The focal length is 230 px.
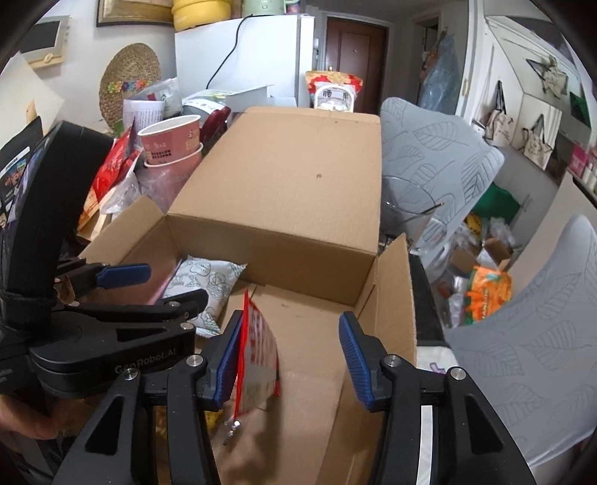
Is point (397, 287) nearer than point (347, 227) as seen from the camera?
Yes

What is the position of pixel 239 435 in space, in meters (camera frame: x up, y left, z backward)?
(-0.158, 0.048, -0.151)

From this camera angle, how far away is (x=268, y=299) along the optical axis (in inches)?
10.11

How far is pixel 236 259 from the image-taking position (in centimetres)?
25.0

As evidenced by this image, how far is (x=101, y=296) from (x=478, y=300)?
1.351 m

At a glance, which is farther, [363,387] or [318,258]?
[318,258]

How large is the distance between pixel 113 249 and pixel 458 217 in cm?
49.0

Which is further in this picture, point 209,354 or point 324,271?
point 324,271

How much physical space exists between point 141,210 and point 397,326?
10.09 inches

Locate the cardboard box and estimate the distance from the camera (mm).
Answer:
(284, 179), 241 mm

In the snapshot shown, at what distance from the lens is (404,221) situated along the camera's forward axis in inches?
8.92

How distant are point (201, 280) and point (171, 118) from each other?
0.348 m

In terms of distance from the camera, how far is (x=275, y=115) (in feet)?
1.037

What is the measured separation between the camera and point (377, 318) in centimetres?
15.2

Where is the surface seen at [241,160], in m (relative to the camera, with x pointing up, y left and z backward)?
(0.117, 0.065, -0.263)

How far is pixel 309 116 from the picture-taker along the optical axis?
307 mm

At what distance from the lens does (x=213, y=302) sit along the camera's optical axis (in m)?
0.211

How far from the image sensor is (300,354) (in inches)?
8.39
